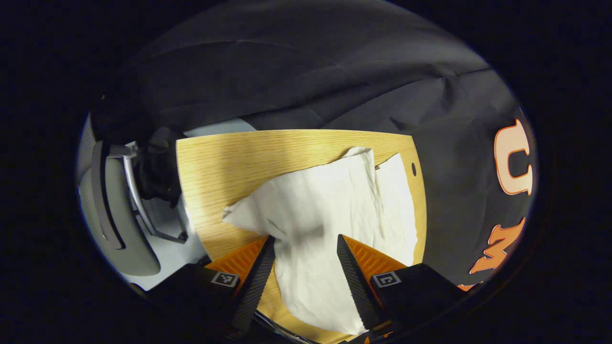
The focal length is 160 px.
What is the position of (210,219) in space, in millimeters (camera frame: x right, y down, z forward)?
(-89, 48, 115)

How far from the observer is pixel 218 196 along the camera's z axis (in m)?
0.124

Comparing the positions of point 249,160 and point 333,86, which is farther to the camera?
point 333,86

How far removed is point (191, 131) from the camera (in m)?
0.559

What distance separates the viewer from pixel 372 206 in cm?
24.9

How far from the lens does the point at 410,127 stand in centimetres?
51.3

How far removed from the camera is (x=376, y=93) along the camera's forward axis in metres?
0.467

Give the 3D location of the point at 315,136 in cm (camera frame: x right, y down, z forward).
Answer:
(1.4, -5.9, 20.4)

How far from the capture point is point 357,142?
26.5 centimetres

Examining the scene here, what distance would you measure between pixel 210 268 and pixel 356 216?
21.0 centimetres

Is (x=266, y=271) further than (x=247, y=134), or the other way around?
(x=247, y=134)

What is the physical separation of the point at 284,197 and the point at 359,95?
1.894 feet

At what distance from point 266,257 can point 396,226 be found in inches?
13.10

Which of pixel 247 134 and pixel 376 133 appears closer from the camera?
pixel 247 134

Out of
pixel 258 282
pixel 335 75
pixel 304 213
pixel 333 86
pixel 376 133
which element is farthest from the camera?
pixel 333 86

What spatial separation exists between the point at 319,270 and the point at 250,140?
0.200 meters

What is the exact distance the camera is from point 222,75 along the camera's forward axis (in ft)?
0.981

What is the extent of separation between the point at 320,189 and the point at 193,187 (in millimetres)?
145

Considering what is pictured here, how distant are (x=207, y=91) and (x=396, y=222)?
699mm

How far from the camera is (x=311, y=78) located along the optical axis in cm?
43.4

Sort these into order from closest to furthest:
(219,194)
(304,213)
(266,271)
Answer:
(266,271), (219,194), (304,213)

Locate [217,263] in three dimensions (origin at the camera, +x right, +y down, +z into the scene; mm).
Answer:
(-64, 74, 77)

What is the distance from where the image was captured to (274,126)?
803 mm
